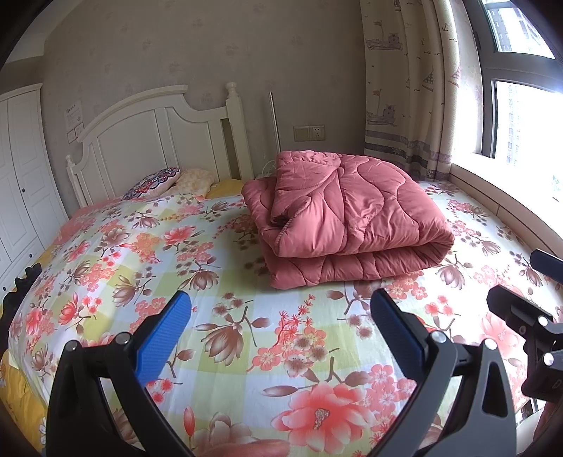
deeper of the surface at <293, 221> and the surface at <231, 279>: The surface at <231, 279>.
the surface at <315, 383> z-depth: 17.5cm.
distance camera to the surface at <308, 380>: 17.9cm.
